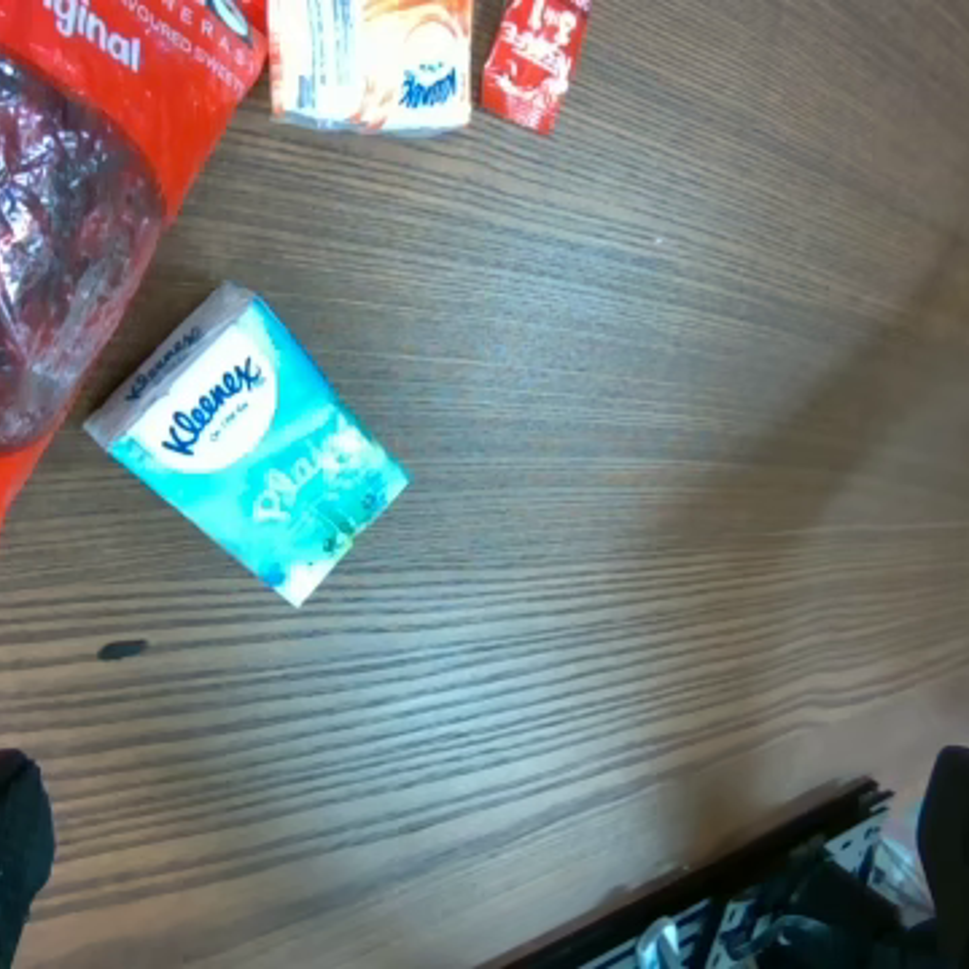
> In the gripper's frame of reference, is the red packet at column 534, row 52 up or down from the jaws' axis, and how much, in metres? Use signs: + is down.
-0.075
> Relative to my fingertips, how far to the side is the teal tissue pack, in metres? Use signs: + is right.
-0.061
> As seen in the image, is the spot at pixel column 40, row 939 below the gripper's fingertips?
yes
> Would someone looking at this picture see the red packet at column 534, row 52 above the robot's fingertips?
yes
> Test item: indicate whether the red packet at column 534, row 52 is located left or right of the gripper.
right
